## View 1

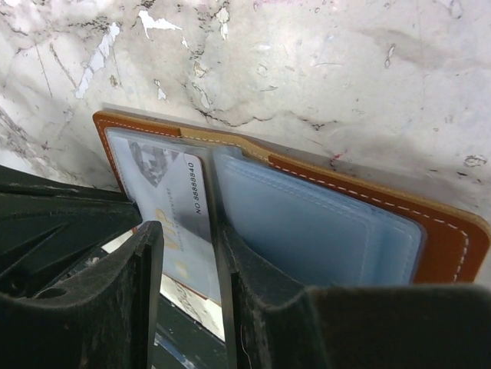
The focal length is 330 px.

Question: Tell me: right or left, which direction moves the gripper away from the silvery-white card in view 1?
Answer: Right.

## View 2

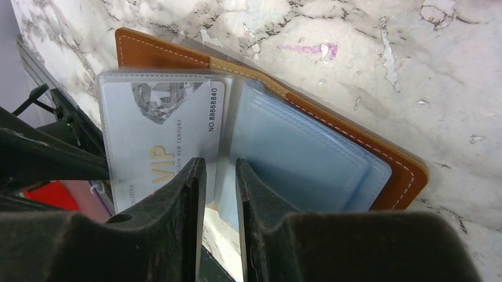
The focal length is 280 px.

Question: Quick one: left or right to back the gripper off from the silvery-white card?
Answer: Right.

